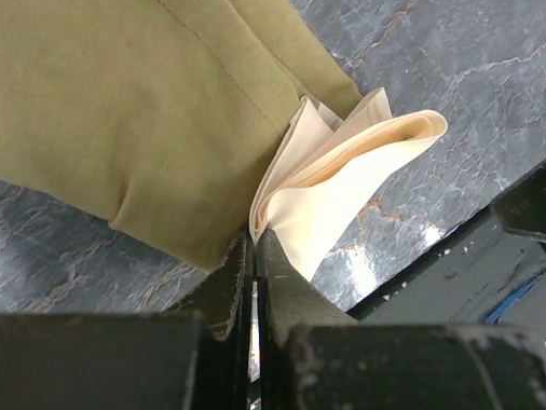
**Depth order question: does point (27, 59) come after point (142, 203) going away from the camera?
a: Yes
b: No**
b

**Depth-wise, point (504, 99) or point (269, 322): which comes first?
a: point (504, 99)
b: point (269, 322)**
b

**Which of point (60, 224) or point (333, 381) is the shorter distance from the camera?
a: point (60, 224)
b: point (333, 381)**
b

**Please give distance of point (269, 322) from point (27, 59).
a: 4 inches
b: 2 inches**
a

